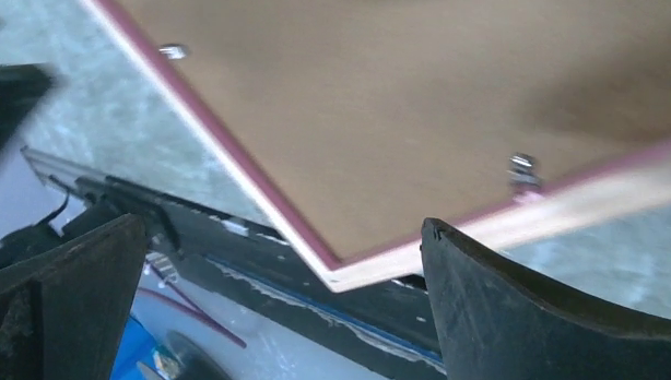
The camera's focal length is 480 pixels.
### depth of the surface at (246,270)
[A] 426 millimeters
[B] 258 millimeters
A

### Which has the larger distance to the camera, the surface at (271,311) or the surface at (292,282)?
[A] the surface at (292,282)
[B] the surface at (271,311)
B

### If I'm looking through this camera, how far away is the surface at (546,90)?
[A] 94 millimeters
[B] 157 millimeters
B

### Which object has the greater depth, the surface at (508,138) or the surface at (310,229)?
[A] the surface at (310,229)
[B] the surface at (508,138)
A

